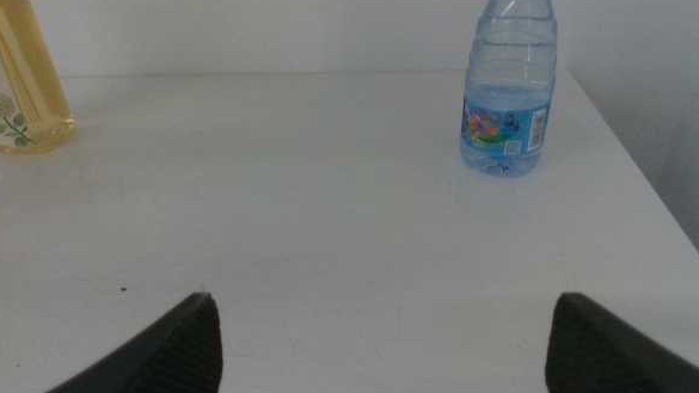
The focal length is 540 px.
How far is it from the point at (251, 263) over to the point at (195, 177) in inches? No need to be exact. Write numbers in words.
five inches
In the actual world, the point at (310, 305) is how far from the point at (151, 161) in inches? No need to be exact. Write numbers in words.
nine inches
The point at (453, 261) or the point at (415, 147), which one's closer?
the point at (453, 261)
distance from camera to the point at (151, 161) in inches? No need to be exact. Write numbers in words.
nineteen inches
Can you tell if the point at (310, 305) is more than 7 inches away from the camera? (Y/N)
Y
